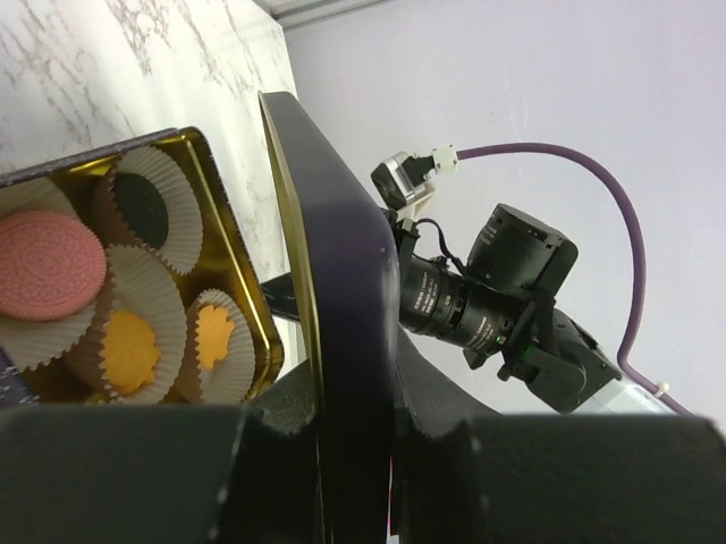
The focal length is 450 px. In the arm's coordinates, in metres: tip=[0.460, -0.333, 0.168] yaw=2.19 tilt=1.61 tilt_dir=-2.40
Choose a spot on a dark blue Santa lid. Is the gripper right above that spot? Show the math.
Dark blue Santa lid: pixel (342, 261)
Going straight down, the gripper lands at: (4, 400)
Error right in the image ≈ -0.068 m (measured parallel to the ground, though from here the point appears right of the landing spot)
Error up in the image ≈ -0.045 m (measured parallel to the ground, though from here the point appears above the landing spot)
Image right, in the arm's axes = (cos(yaw), sin(yaw)) = (cos(2.19), sin(2.19)) = (-0.580, 0.814)
Image up, in the arm's axes = (-sin(yaw), cos(yaw)) = (-0.814, -0.580)
Move = error right * image right + error up * image up = -0.068 * (-0.580, 0.814) + (-0.045) * (-0.814, -0.580) = (0.076, -0.029) m
Target = tip + move = (0.460, -0.333) + (0.076, -0.029) = (0.536, -0.362) m
Length of the move = sqrt(0.076^2 + (-0.029)^2) = 0.081 m
Lined up (within 0.02 m)? 0.081 >= 0.02, so no
